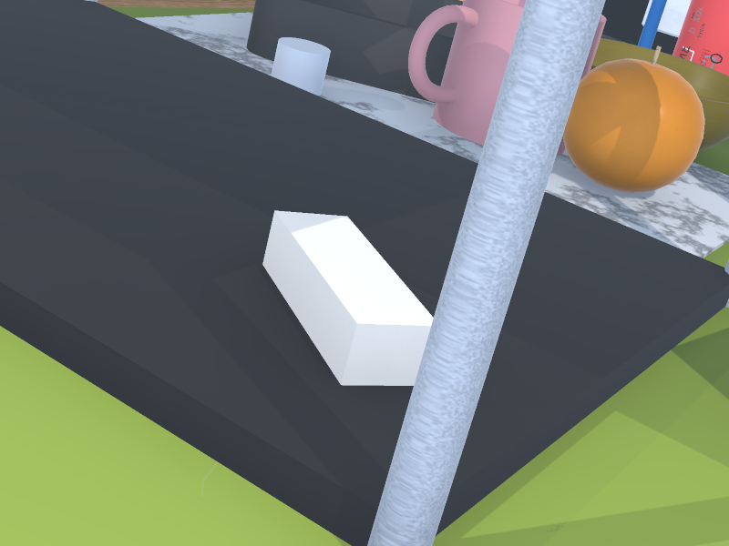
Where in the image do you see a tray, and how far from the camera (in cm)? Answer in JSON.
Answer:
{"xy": [357, 36], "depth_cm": 74.7}

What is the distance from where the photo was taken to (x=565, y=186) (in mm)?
658

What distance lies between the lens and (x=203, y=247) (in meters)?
0.432

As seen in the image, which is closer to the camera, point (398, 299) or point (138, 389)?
point (138, 389)

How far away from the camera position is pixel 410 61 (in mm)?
676

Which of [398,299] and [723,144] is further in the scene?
[723,144]

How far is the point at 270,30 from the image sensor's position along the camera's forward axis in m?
0.752

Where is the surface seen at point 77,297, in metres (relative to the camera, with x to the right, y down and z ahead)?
(-0.092, 0.008, 0.373)

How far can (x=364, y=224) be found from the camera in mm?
493

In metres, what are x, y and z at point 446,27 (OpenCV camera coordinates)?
(0.062, -0.187, 0.890)

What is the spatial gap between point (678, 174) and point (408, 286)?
268 millimetres

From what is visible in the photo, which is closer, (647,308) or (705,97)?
(647,308)

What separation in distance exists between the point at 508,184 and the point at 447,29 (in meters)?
0.656

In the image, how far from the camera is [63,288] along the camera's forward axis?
37.7 cm

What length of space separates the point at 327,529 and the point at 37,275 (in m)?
0.134

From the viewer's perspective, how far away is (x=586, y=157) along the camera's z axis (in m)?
0.651

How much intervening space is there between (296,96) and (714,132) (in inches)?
10.79

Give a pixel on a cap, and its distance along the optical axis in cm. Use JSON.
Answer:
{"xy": [301, 64], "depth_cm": 68.9}

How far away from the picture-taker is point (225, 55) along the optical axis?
0.744m
